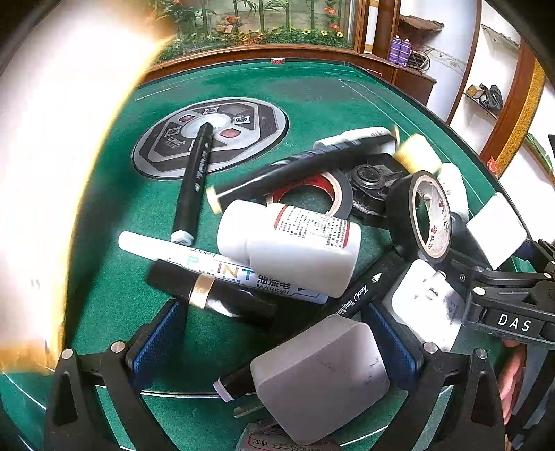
estimated depth of the grey-white power adapter at (x=321, y=378) = 6.6 cm.
larger camera distance the white pill bottle at (x=295, y=248) or the green felt table at (x=305, y=90) = The green felt table.
range to the black Touch marker at (x=361, y=295) = 10.1 cm.
the white paint marker at (x=222, y=269) → the black Touch marker at (x=361, y=295) length = 7.3 cm.
camera-to-spot at pixel (x=390, y=240) distance = 13.6 cm.
the white paint marker at (x=222, y=269) observed depth = 10.6 cm.
the round silver control panel at (x=249, y=137) or the spot at pixel (x=329, y=109) farther away = The spot at pixel (x=329, y=109).
the spot at pixel (x=294, y=171) depth (from camera) = 12.2 cm.
